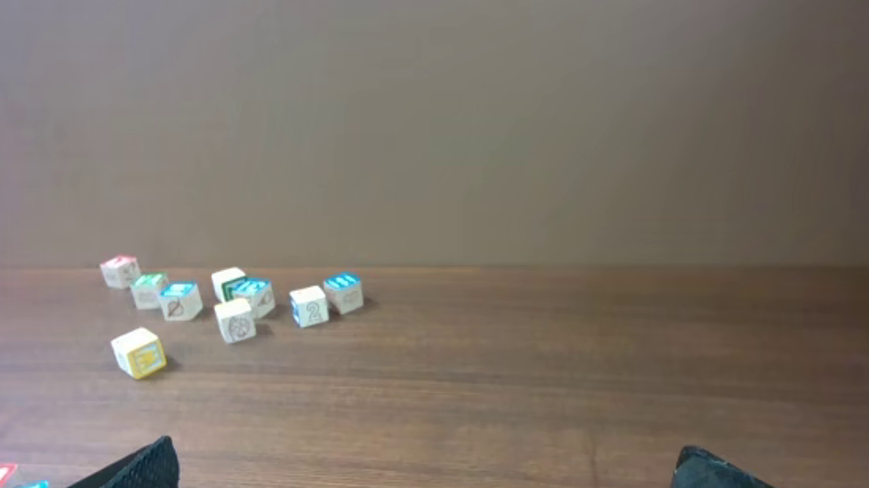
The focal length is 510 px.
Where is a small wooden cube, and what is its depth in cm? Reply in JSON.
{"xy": [179, 297], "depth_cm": 53.7}
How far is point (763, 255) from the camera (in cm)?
59.0
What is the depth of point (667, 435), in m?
0.356
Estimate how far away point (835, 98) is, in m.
0.510
